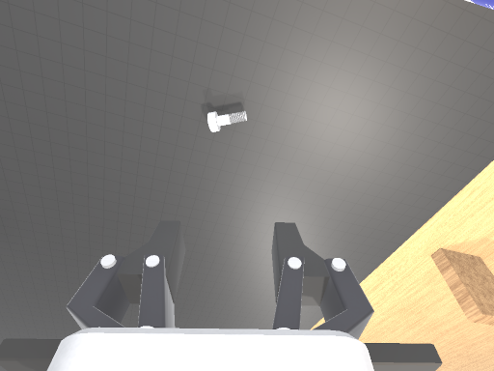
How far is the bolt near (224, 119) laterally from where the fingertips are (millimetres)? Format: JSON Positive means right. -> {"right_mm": -10}
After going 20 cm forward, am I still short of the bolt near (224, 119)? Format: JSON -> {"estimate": false}
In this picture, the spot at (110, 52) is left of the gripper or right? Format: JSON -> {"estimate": "left"}
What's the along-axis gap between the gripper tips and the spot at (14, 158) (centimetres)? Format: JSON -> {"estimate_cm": 13.2}
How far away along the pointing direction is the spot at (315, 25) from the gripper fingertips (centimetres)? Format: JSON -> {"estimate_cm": 13.4}
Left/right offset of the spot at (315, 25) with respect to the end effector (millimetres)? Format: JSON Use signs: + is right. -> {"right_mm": 53}
